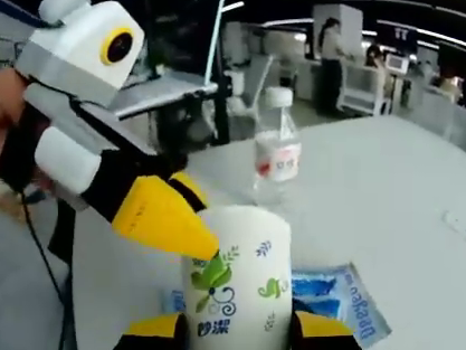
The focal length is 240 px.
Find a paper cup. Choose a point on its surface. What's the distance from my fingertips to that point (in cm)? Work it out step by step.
Where the fingertips would meet: pixel (249, 306), depth ≈ 12.8 cm
Paper cup: pixel (237, 293), depth ≈ 10.0 cm
Ahead = object depth - fingertip depth = 10.0 - 12.8 = -2.8 cm
Right of the fingertips ≈ -0.8 cm
Down from the fingertips ≈ -1.8 cm
Total distance = sqrt(ahead^2 + right^2 + down^2) = sqrt((-2.8)^2 + (-0.8)^2 + (-1.8)^2) = 3.4 cm
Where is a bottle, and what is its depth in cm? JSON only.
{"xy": [277, 145], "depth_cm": 27.3}
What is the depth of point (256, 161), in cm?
31.0
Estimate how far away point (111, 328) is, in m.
0.212
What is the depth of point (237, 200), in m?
0.376
